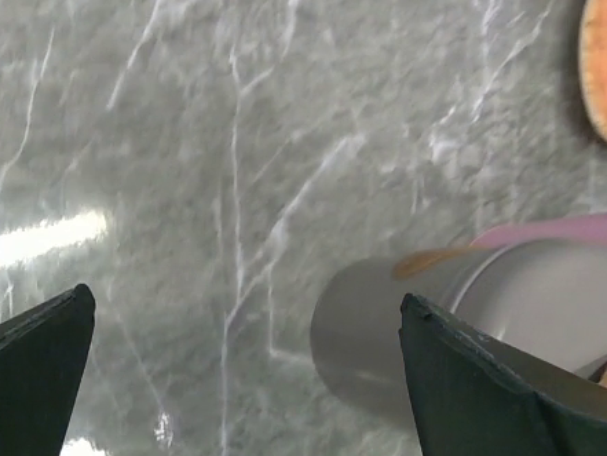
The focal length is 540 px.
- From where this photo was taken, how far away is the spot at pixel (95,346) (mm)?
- 306 mm
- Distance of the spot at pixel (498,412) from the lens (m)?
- 0.088 m
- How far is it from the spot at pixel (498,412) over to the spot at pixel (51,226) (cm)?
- 28.2 cm
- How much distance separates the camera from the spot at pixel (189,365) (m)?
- 0.323 m
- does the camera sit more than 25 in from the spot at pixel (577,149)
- No
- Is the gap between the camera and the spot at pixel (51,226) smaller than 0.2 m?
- No
